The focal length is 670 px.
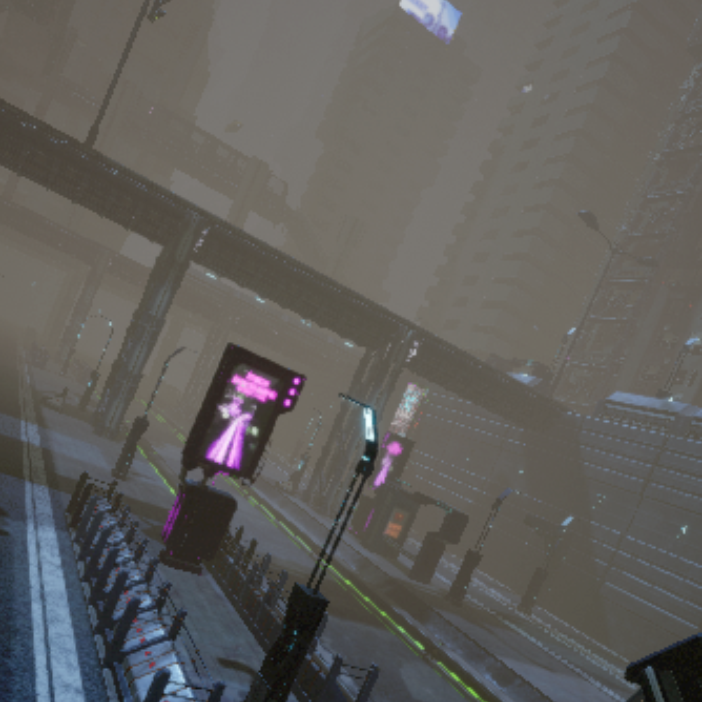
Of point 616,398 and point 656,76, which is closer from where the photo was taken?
point 616,398

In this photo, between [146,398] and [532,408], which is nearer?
[532,408]

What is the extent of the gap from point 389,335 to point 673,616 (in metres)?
20.5

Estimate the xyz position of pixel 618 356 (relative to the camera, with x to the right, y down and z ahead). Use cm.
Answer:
(2251, 93, 5969)

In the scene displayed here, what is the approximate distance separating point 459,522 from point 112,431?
1745cm

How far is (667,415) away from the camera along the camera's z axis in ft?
130

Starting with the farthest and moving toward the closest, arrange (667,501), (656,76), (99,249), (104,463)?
(656,76) → (99,249) → (667,501) → (104,463)

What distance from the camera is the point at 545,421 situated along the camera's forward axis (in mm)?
44820

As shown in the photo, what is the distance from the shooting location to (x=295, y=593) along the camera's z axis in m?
10.5

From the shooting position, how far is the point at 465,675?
68.6ft

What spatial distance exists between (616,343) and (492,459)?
1831cm

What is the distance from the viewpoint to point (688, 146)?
6535 cm

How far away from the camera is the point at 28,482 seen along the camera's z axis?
1897 centimetres

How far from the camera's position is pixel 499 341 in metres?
79.4

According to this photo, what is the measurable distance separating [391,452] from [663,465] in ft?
48.5

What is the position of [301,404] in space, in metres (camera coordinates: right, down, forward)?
(-6.03, 6.68, 78.42)

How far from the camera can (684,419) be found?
126 ft

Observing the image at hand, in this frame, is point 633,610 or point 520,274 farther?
point 520,274

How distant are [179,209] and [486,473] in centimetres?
2865

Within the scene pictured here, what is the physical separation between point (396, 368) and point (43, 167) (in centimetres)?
2100

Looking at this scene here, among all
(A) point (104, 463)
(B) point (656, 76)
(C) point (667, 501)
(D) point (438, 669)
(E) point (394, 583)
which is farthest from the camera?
(B) point (656, 76)

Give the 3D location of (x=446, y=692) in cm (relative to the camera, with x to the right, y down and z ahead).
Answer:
(294, 1066, 1992)

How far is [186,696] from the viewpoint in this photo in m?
8.40
